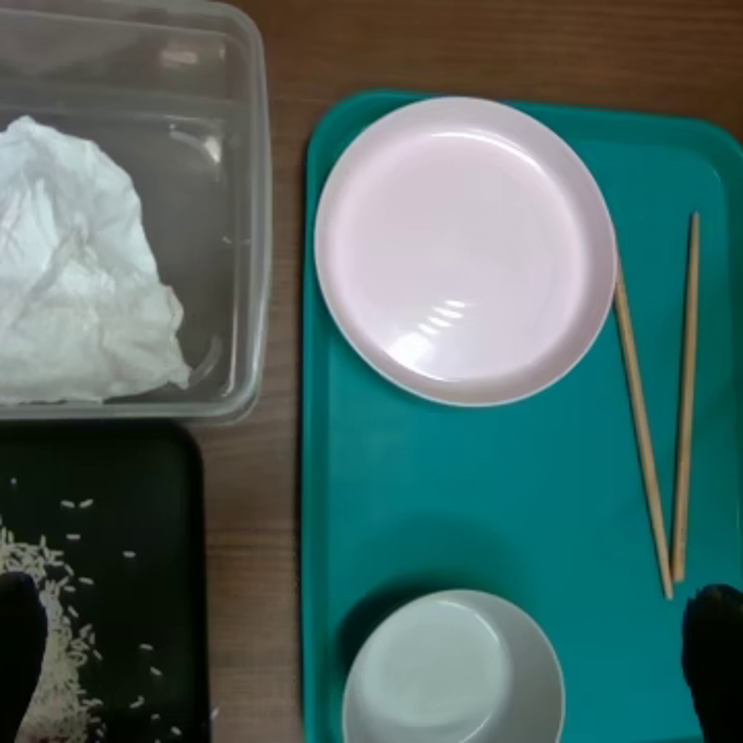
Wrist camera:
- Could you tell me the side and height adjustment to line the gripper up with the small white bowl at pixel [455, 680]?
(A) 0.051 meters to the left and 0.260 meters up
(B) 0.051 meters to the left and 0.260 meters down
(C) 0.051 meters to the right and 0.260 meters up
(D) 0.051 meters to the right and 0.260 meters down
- (D) 0.051 meters to the right and 0.260 meters down
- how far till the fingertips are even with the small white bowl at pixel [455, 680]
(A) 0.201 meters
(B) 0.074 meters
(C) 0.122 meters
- (A) 0.201 meters
